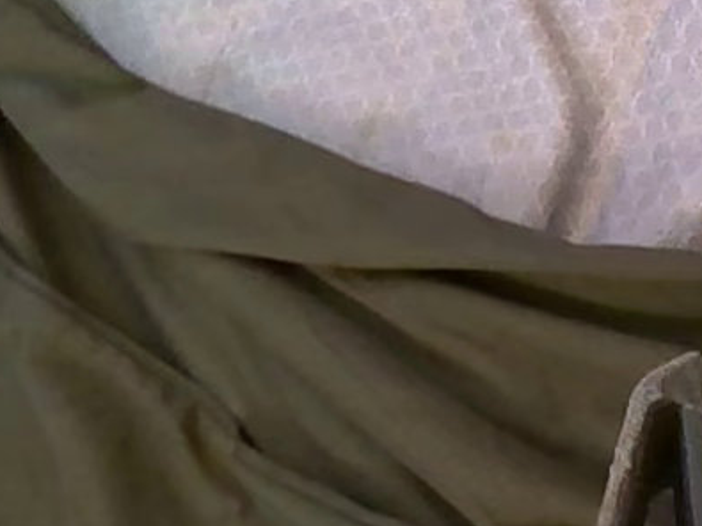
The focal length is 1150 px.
> If you stretched a string from the surface at (x=551, y=505) straight to the surface at (x=132, y=224), how long would it be? [cm] Round it.
15
> How far is the surface at (x=603, y=269) from me, looking through this camera? [cm] Round it.
29
> Which one is farther, camera-wise: the surface at (x=132, y=224) or the surface at (x=551, y=505)?
surface at (x=132, y=224)
> Find the distance between the surface at (x=281, y=226) and the camera. [cm] Round it.
33
> Tell me if the surface at (x=221, y=356) is nearer to the camera than 58cm.
Yes.
> distance from the surface at (x=407, y=25) to the surface at (x=221, y=356)? [cm] Round it.
11
